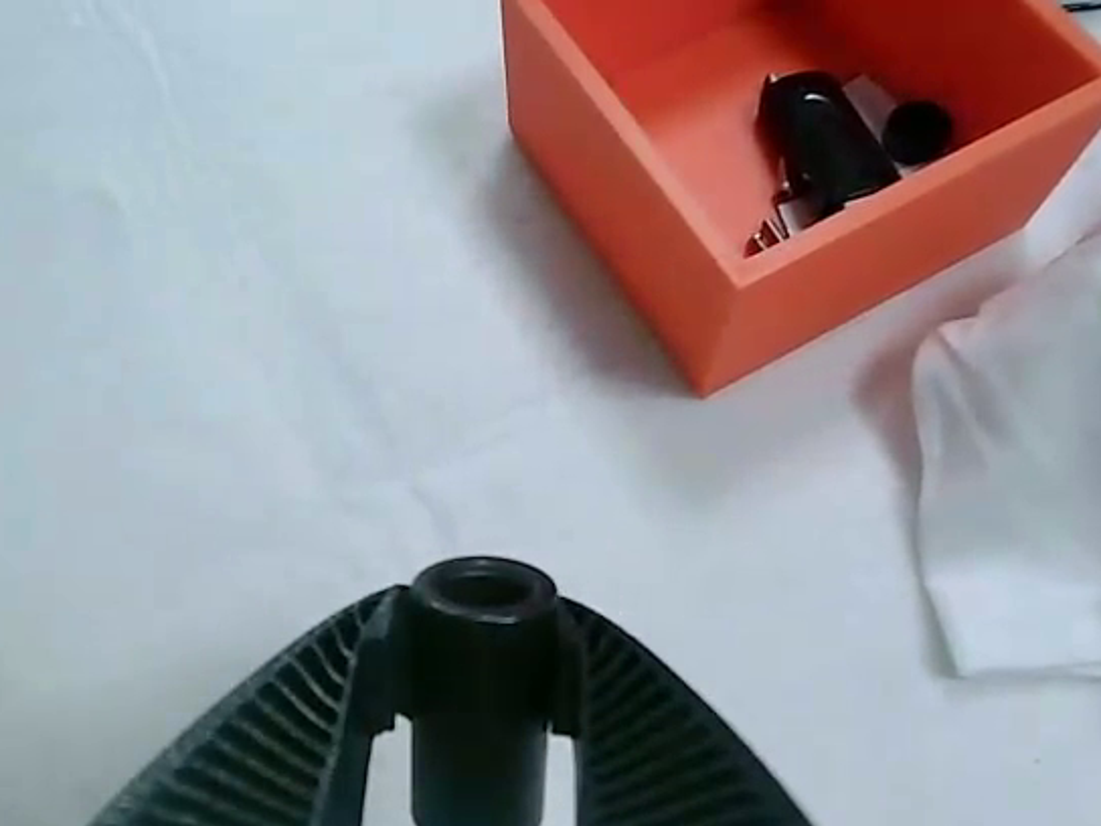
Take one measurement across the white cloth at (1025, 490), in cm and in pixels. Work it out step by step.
Real size ≈ 8.3 cm
Endpoints: (1025, 280), (1025, 673)
Size in pixels = 673 - 280 = 393 px
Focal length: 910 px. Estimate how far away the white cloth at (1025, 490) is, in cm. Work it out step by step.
Depth = focal length × real size / size in pixels = 910 × 8.3 / 393 = 19.2 cm
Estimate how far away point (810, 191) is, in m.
0.23
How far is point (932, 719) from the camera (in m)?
0.19
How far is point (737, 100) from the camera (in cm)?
25.0
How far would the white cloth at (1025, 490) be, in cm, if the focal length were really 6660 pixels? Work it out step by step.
Depth = focal length × real size / size in pixels = 6660 × 8.3 / 393 = 140.7 cm
